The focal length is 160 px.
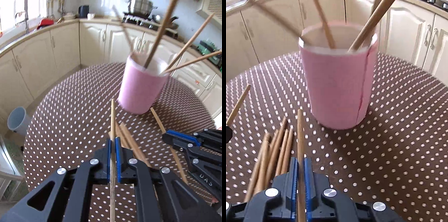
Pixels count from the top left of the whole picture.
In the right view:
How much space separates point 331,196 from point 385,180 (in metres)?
0.17

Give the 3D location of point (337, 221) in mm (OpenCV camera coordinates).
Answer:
(3, 50, 60)

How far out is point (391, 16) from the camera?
1.01 metres

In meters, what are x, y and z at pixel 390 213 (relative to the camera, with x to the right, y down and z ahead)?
(0.030, 0.049, 0.065)

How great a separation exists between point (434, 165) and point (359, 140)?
145 mm

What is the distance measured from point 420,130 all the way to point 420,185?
0.10 m

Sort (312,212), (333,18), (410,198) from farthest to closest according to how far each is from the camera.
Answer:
(333,18)
(410,198)
(312,212)

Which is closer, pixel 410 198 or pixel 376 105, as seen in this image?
pixel 410 198

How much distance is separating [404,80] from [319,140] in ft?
0.67

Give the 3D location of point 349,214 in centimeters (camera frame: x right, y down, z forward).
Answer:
(0.8, 4.8, 6.3)

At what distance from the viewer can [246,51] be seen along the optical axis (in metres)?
0.99

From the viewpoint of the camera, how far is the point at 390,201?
191mm

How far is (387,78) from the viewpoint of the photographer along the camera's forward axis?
308mm

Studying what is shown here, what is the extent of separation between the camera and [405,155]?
0.776 ft

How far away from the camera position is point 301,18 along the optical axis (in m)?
1.11

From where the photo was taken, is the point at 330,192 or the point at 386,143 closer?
the point at 330,192

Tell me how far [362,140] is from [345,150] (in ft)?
0.10

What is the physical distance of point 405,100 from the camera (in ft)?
0.92

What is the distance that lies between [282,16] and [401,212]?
1284mm

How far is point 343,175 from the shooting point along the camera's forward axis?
217 millimetres

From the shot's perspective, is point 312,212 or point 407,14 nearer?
point 312,212

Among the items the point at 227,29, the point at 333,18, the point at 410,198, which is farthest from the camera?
the point at 333,18

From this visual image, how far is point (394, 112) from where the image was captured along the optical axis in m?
0.27
